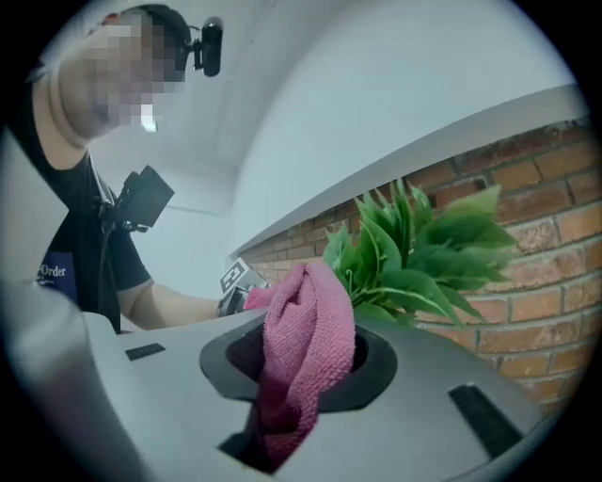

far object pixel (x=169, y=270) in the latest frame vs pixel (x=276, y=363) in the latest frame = Pixel (x=169, y=270) in the latest frame.
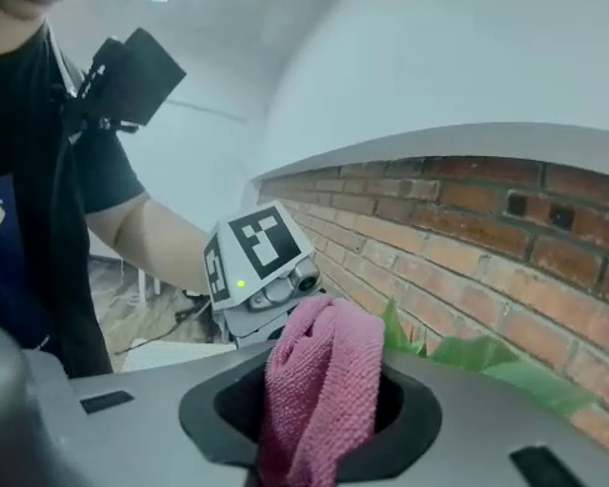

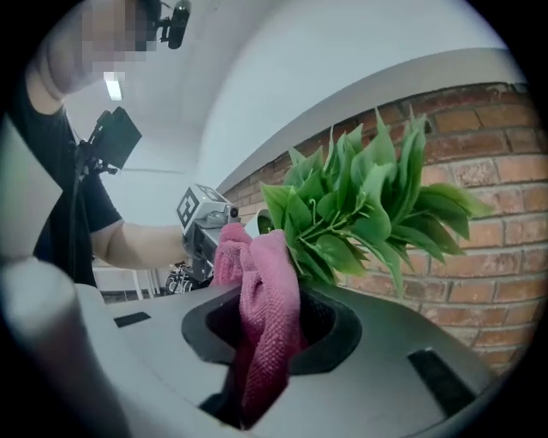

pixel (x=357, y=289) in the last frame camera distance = 28 centimeters.
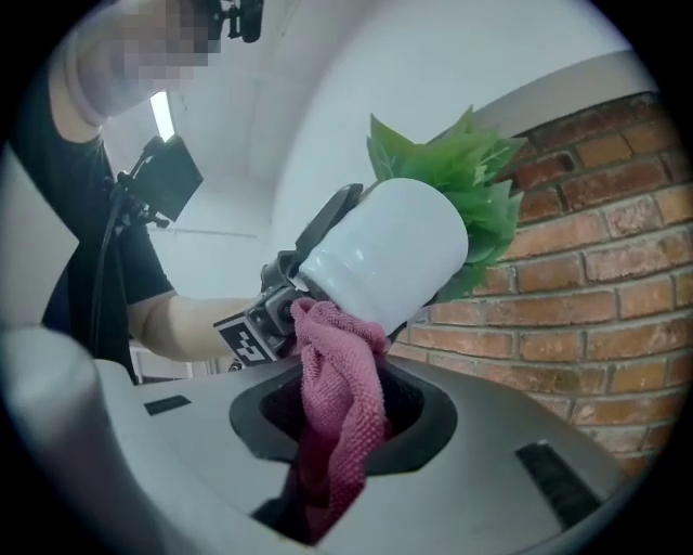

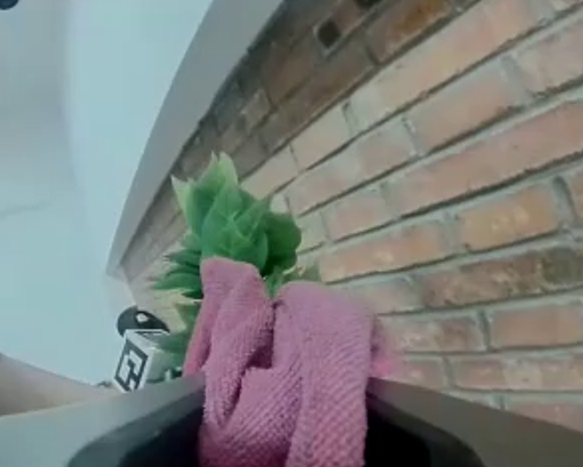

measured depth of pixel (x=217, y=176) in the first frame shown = 241 centimeters.
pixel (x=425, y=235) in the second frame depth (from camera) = 35 centimeters.
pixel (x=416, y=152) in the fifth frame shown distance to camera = 32 centimeters.
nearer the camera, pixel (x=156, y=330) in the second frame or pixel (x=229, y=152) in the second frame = Pixel (x=156, y=330) in the second frame.
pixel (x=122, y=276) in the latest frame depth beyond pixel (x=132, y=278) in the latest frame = 34 centimeters.
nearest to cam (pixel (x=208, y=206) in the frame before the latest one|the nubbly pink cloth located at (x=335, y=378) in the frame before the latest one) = The nubbly pink cloth located at (x=335, y=378) in the frame before the latest one.
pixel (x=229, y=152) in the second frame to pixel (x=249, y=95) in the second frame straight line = 80 centimeters.
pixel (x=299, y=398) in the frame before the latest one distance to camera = 7 centimeters.
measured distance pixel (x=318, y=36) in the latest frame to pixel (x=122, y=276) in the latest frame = 242 centimeters.
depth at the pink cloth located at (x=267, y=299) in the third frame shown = 7 centimeters.
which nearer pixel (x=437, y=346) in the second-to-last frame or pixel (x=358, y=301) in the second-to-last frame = Pixel (x=358, y=301) in the second-to-last frame.
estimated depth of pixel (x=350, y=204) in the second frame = 61 centimeters.
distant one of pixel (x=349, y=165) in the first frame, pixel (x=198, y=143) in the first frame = Pixel (x=198, y=143) in the first frame.
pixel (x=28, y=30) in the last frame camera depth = 145 centimeters.
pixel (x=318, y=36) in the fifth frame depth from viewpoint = 37 centimeters.
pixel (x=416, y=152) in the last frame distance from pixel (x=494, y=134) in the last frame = 9 centimeters.
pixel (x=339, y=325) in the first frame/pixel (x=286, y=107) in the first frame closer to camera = Pixel (x=339, y=325) in the first frame.
